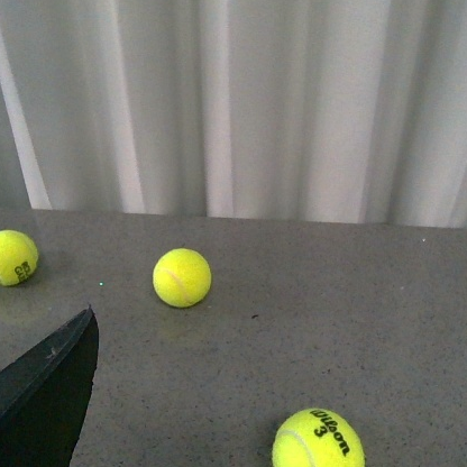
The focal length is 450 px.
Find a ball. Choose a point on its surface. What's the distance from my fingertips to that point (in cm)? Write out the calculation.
Where the fingertips would meet: at (275, 325), depth ≈ 10.0 cm
Ball: at (319, 455), depth ≈ 30.5 cm
Ahead = object depth - fingertip depth = 30.5 - 10.0 = 20.5 cm
Right of the fingertips ≈ 4.6 cm
Down from the fingertips ≈ 13.5 cm
Straight-line distance = √(ahead² + right² + down²) = √(20.5² + 4.6² + 13.5²) = 25.0 cm
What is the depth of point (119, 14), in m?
0.563
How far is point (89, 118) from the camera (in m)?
0.675
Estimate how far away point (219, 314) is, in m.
0.518
